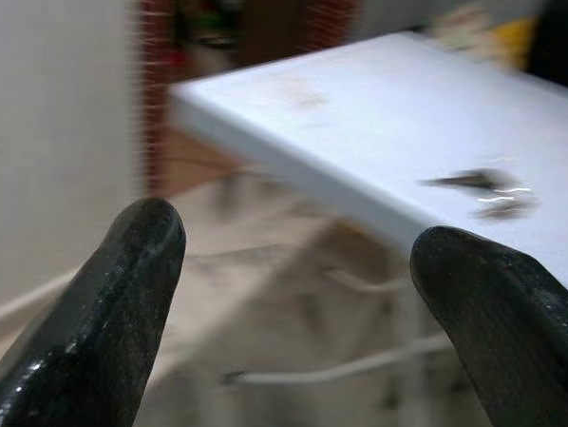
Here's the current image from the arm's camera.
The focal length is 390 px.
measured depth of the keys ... 0.365 m
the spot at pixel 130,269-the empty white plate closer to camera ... not in view
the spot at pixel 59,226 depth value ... 0.835 m
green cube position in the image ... no green cube in view
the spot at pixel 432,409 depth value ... 0.921 m
